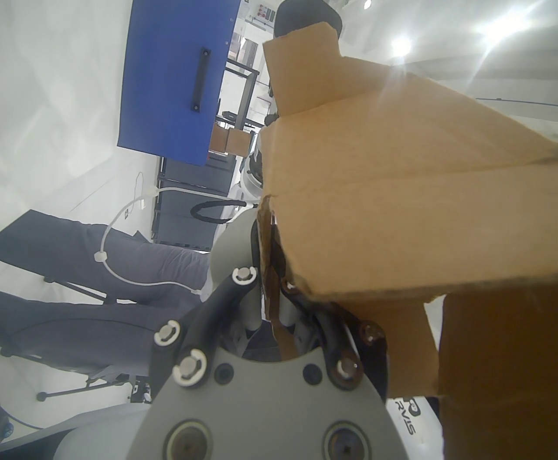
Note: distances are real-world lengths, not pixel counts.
1. distance from point (475, 76) to point (94, 344)? A rough figure will do.
616 cm.
2. What's the length of the vector from point (338, 362) to point (196, 185)? A rough figure will do.
457 cm.
3. what depth is point (196, 185) at
A rough figure will do.
426 cm.
4. Please report the distance between the lens and point (113, 27). A rough figure will do.
30 cm.
